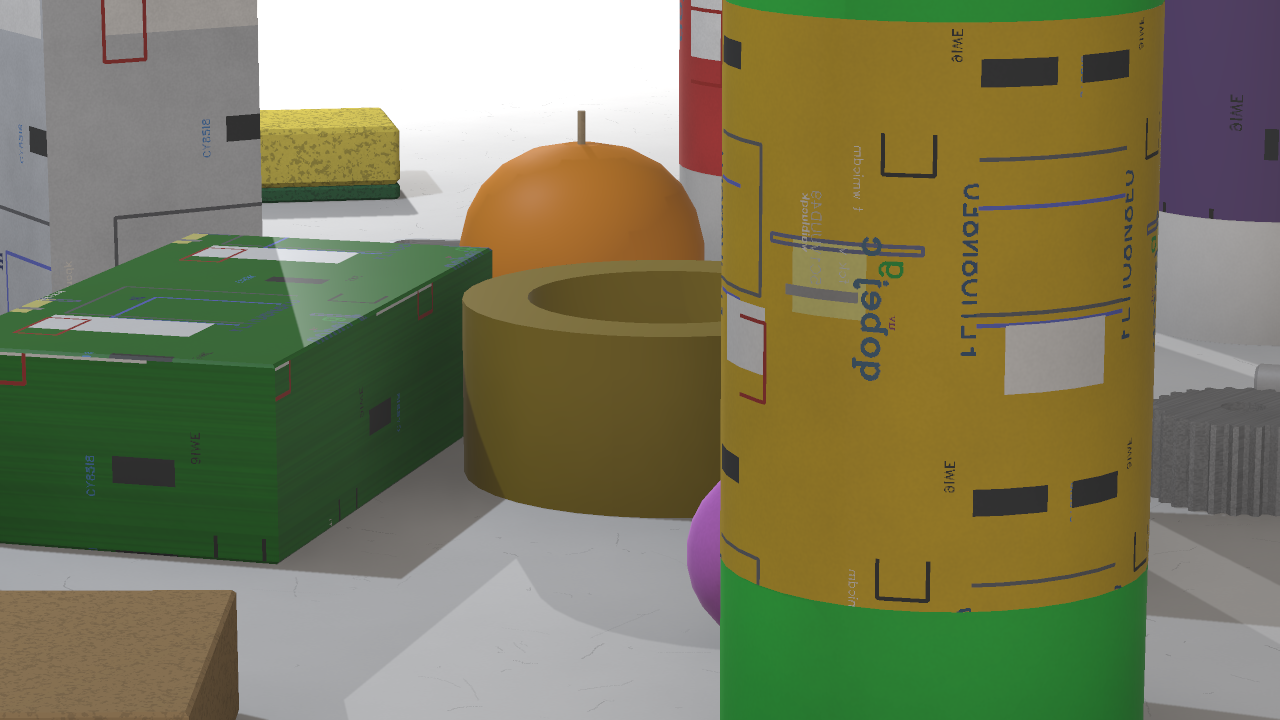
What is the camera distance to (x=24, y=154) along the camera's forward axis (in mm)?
1095

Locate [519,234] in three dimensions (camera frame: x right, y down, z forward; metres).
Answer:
(-0.036, -0.038, 1.075)

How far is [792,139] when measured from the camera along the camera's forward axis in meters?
0.691

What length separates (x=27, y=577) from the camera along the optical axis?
874 mm

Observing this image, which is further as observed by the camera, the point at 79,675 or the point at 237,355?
the point at 237,355

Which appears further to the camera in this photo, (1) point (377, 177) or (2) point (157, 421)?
(1) point (377, 177)

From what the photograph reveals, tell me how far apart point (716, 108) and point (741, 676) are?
0.523 meters

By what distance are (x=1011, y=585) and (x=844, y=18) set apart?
11.5cm

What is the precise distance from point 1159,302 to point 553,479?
0.991ft

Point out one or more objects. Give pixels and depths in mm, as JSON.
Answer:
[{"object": "box", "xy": [229, 393], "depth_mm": 879}]

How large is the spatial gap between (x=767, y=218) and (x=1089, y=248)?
0.063 metres

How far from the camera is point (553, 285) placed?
3.267 feet

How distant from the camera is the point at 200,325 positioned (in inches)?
36.32

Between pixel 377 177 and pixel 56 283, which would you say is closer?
pixel 56 283

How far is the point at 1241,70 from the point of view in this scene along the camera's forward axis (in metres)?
1.132

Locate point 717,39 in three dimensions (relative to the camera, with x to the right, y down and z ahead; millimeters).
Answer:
(26, -109, 1223)

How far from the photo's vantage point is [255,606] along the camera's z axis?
848mm

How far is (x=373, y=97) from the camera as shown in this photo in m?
1.728
